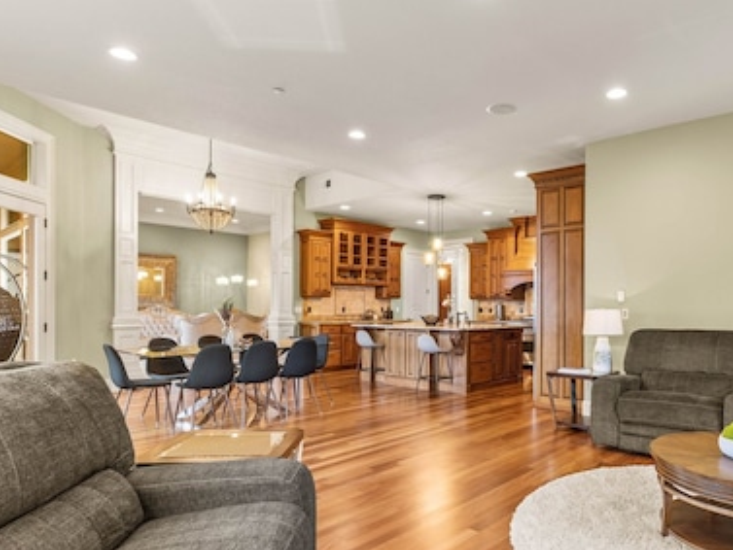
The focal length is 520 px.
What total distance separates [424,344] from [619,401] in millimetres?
3329

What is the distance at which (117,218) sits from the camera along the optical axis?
7.52 metres

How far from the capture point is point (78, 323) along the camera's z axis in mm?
6998

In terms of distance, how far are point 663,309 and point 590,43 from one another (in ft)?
8.55

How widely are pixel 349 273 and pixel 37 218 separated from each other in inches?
197

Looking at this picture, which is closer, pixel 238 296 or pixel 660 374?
pixel 660 374

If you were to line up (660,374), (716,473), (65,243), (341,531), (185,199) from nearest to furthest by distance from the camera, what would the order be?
(716,473) < (341,531) < (660,374) < (65,243) < (185,199)

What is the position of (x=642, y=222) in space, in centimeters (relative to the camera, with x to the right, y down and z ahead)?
(268, -51, 467)

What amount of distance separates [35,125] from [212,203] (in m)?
1.88

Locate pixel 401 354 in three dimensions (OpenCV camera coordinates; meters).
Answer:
(0.58, 1.22, 7.77)

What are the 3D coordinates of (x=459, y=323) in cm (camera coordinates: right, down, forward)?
(149, 77, 788)

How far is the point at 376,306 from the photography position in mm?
11087

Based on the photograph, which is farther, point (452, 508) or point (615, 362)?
point (615, 362)

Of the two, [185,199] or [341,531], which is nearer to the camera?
[341,531]

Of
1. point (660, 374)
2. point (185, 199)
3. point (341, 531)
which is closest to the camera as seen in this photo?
point (341, 531)

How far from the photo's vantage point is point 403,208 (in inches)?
370

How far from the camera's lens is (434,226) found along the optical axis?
11.1 metres

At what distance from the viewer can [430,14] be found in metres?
3.04

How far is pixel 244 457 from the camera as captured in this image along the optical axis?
220 cm

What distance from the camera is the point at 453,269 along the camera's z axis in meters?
11.7

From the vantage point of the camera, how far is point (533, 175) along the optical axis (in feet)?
19.4

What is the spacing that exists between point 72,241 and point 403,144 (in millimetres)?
4250

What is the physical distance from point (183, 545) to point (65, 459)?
0.47 meters
